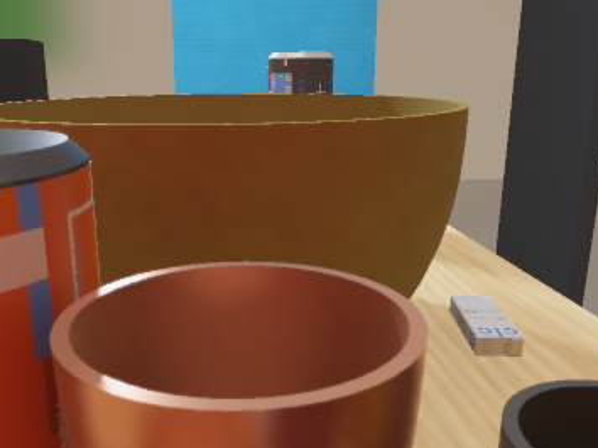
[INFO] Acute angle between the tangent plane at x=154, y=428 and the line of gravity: 2°
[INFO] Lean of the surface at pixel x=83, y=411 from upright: 3°
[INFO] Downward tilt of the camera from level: 14°
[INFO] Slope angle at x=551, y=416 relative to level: 90°
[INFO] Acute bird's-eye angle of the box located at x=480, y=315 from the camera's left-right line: 89°
